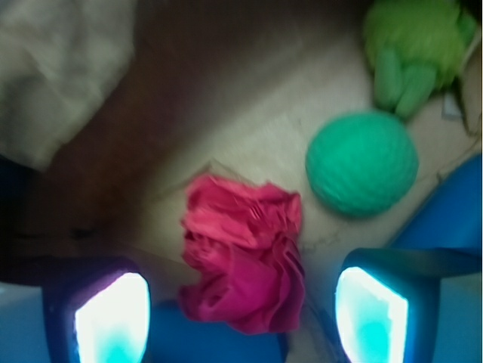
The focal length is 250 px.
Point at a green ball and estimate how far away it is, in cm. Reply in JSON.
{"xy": [361, 160], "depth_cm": 8.2}
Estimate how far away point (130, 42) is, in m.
0.066
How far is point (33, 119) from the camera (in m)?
0.062
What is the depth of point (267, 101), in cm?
12.0
